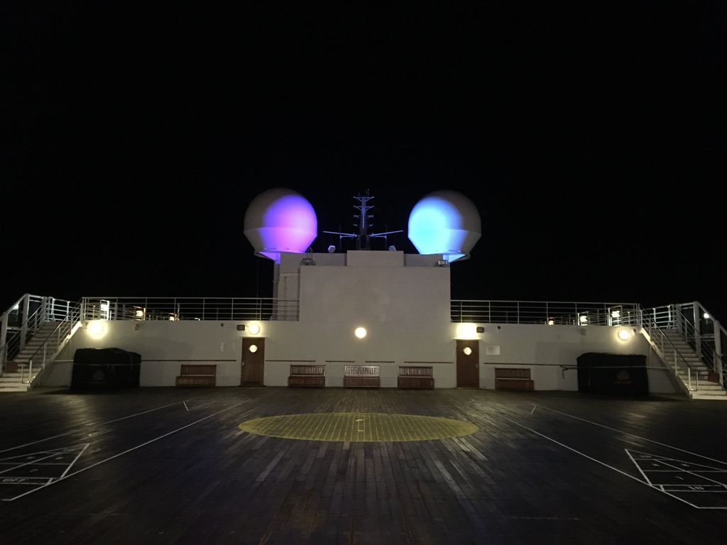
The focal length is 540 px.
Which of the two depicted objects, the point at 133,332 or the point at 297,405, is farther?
the point at 133,332

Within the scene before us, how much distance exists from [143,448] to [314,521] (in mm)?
4650

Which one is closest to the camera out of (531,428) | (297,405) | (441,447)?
(441,447)

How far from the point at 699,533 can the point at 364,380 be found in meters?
16.6

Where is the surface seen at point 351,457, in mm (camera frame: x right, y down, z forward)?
(-177, 2787, 8133)

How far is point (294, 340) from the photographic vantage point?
21.6 m

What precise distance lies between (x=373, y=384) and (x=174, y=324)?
8.31 m

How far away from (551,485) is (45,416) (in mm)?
10910

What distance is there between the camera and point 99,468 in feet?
23.6

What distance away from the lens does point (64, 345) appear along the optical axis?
68.8ft

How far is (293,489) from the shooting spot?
625cm

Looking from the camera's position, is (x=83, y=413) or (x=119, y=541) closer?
(x=119, y=541)

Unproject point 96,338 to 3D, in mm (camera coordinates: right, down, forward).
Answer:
(-10710, 2660, 21625)

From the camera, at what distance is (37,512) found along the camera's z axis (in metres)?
5.23

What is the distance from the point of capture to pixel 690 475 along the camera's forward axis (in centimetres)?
723

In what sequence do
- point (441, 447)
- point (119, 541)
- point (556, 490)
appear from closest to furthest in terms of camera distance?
point (119, 541)
point (556, 490)
point (441, 447)

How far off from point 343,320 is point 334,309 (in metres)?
0.57

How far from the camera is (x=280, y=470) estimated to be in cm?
720

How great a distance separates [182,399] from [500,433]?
991 cm

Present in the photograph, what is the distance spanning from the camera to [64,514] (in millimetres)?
5176

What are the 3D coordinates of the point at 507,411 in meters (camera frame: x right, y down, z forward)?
(3.79, 3.66, 14.16)

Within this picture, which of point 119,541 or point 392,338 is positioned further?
point 392,338

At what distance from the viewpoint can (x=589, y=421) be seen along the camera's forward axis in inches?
485
